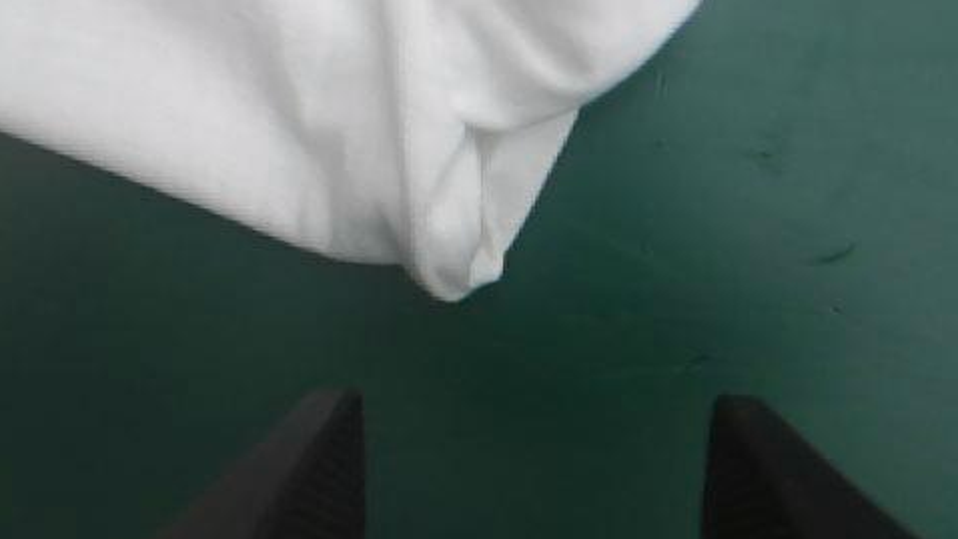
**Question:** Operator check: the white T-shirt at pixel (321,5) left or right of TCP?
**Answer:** Left, that's it.

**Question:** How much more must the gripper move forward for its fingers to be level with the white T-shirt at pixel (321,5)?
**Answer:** Close to 7.2 centimeters.

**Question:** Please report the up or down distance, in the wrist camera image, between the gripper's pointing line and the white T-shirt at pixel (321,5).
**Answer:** Shift 4.4 centimeters up to line up.

